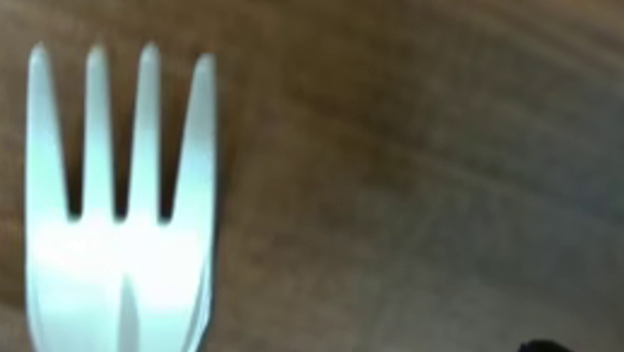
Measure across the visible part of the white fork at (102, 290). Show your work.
True span ≈ 2.6 cm
Edge pixels: (27, 290), (210, 290)
Apparent span = 210 - 27 = 183 px
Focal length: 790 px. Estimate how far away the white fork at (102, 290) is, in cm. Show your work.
Depth = focal length * true span / apparent span = 790 * 2.6 / 183 = 11.2 cm
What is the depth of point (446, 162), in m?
0.114
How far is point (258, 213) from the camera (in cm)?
11.4
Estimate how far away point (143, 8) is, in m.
0.105
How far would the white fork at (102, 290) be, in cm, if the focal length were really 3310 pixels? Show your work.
Depth = focal length * true span / apparent span = 3310 * 2.6 / 183 = 47.0 cm
